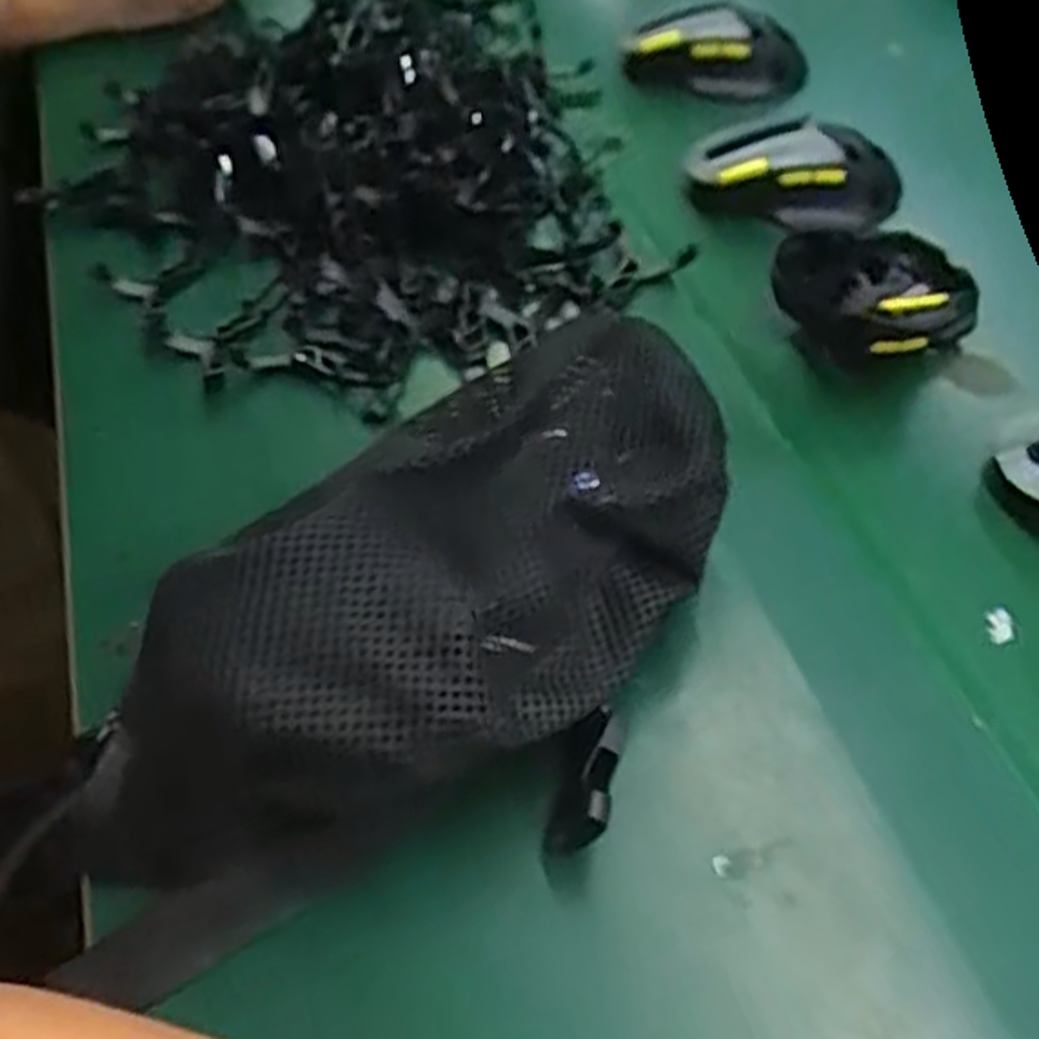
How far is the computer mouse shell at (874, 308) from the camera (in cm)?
50.5
